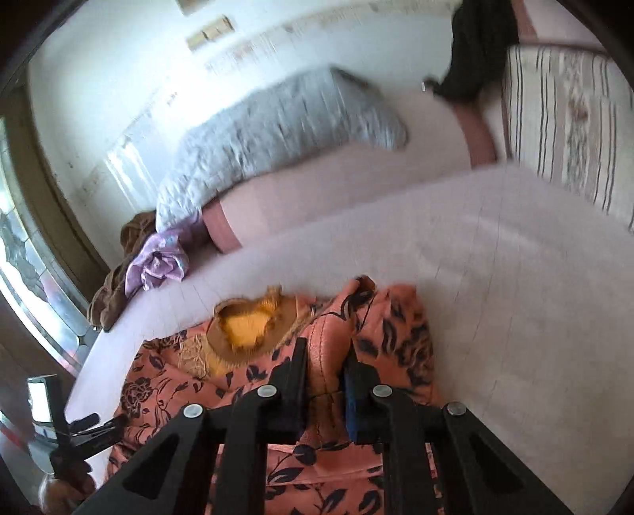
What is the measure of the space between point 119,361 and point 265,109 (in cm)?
67.7

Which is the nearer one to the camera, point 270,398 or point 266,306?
point 270,398

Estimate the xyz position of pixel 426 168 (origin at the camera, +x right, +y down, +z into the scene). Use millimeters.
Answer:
(235, -247, 472)

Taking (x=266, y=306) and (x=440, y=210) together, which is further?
(x=440, y=210)

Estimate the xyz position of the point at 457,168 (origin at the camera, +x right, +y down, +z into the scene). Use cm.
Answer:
(31.8, -25.6, 46.3)

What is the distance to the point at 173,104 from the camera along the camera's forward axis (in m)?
0.591

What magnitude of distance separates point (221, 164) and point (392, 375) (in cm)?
50.6

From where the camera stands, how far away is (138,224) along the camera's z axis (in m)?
0.806

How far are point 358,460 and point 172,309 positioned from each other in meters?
0.488

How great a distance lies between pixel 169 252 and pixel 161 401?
43.0 cm

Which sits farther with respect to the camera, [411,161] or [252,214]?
[252,214]

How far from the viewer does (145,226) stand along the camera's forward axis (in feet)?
2.436

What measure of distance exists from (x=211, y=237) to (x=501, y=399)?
70.6cm

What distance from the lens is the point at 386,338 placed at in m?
0.213

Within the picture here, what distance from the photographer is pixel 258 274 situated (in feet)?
1.450

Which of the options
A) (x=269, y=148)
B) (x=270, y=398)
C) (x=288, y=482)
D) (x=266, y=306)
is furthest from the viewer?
(x=269, y=148)

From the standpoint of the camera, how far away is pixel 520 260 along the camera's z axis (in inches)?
9.24

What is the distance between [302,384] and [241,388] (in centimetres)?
18.3

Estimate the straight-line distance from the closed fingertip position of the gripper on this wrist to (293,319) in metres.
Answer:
0.169

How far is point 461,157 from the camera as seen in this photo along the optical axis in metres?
0.449

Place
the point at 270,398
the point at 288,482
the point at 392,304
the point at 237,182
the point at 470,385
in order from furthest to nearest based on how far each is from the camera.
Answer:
the point at 237,182, the point at 392,304, the point at 470,385, the point at 288,482, the point at 270,398

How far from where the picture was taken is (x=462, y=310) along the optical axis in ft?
0.755

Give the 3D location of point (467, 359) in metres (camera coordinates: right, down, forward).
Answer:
(0.136, 0.075, 0.189)

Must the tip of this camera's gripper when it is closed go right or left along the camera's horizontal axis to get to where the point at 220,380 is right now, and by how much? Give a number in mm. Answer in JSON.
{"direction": "left", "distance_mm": 121}

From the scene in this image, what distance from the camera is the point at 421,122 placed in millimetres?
437

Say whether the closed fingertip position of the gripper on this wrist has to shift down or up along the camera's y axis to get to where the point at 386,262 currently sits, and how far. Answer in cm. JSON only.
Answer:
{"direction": "up", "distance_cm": 5.9}

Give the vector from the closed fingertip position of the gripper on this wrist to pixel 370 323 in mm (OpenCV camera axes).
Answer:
(47, 8, 105)
